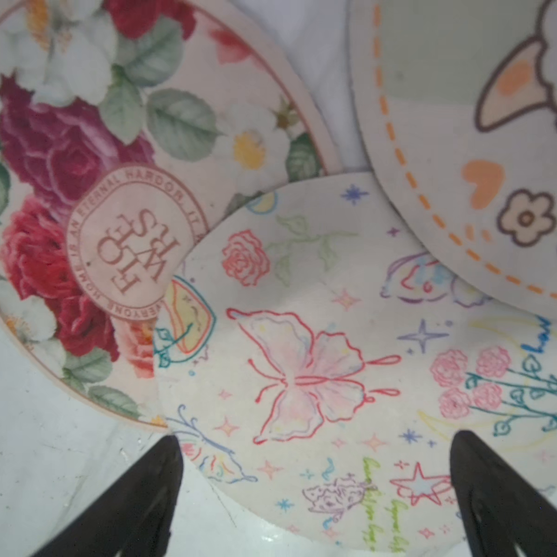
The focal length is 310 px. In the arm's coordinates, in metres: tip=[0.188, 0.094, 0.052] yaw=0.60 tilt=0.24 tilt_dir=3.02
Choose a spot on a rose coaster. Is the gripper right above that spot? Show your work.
Rose coaster: pixel (67, 168)
Spot straight below the gripper: (333, 371)
Offset right in the picture ≈ -0.109 m
Offset up in the picture ≈ 0.076 m
Picture right, in the arm's axes = (cos(yaw), sin(yaw)) = (cos(0.60), sin(0.60)) = (0.825, 0.565)
Picture up, in the arm's axes = (-sin(yaw), cos(yaw)) = (-0.565, 0.825)
Move = offset right × picture right + offset up × picture up = -0.109 × (0.825, 0.565) + 0.076 × (-0.565, 0.825) = (-0.133, 0.001) m
Goal = tip + move = (0.188, 0.094) + (-0.133, 0.001) = (0.055, 0.095) m
Distance to move = √((-0.133)² + 0.001²) = 0.133 m
Lined up (within 0.02 m)? 0.133 ≥ 0.02, so no
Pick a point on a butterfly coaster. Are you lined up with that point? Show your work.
Butterfly coaster: pixel (308, 366)
Spot straight below the gripper: (333, 371)
Offset right in the picture ≈ -0.010 m
Offset up in the picture ≈ 0.001 m
Picture right, in the arm's axes = (cos(yaw), sin(yaw)) = (cos(0.60), sin(0.60)) = (0.825, 0.565)
Picture up, in the arm's axes = (-sin(yaw), cos(yaw)) = (-0.565, 0.825)
Move = offset right × picture right + offset up × picture up = -0.010 × (0.825, 0.565) + 0.001 × (-0.565, 0.825) = (-0.009, -0.005) m
Goal = tip + move = (0.188, 0.094) + (-0.009, -0.005) = (0.179, 0.089) m
Distance to move = √((-0.009)² + (-0.005)²) = 0.010 m
Lined up (within 0.02 m)? 0.010 < 0.02, so yes
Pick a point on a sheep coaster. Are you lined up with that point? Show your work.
Sheep coaster: pixel (548, 168)
Spot straight below the gripper: (333, 371)
Offset right in the picture ≈ 0.067 m
Offset up in the picture ≈ 0.078 m
Picture right, in the arm's axes = (cos(yaw), sin(yaw)) = (cos(0.60), sin(0.60)) = (0.825, 0.565)
Picture up, in the arm's axes = (-sin(yaw), cos(yaw)) = (-0.565, 0.825)
Move = offset right × picture right + offset up × picture up = 0.067 × (0.825, 0.565) + 0.078 × (-0.565, 0.825) = (0.011, 0.102) m
Goal = tip + move = (0.188, 0.094) + (0.011, 0.102) = (0.199, 0.196) m
Distance to move = √(0.011² + 0.102²) = 0.103 m
Lined up (within 0.02 m)? 0.103 ≥ 0.02, so no
